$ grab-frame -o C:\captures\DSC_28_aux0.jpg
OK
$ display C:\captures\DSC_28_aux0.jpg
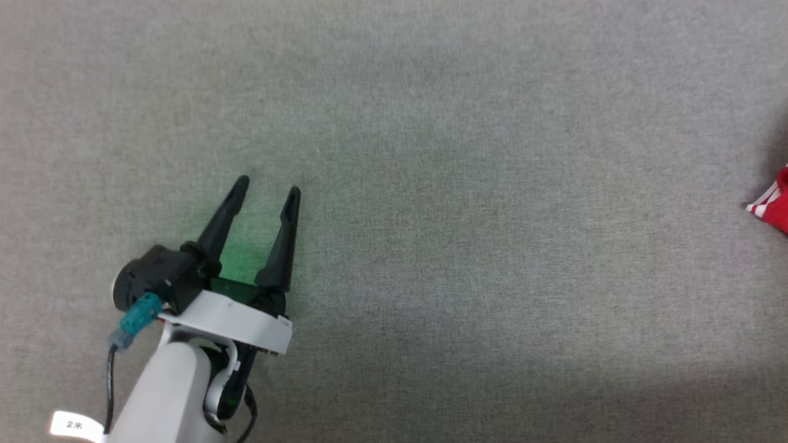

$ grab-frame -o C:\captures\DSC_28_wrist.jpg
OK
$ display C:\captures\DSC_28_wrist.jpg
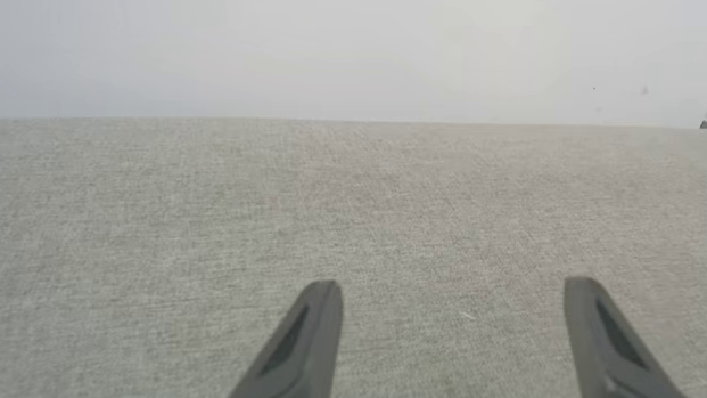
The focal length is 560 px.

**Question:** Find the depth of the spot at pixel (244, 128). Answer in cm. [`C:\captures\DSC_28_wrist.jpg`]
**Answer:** 31.6 centimetres

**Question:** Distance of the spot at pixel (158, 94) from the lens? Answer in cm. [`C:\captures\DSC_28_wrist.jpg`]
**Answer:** 53.5 centimetres

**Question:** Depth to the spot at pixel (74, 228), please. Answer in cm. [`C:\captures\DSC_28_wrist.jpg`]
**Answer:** 21.9 centimetres

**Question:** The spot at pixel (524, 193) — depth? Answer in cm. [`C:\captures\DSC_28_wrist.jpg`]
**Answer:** 25.8 centimetres

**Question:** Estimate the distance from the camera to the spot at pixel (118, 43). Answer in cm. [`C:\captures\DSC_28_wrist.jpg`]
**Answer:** 50.8 centimetres

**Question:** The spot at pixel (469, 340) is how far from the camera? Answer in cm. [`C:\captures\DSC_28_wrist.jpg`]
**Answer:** 17.4 centimetres

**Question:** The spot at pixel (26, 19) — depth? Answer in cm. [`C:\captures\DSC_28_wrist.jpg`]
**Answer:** 48.8 centimetres

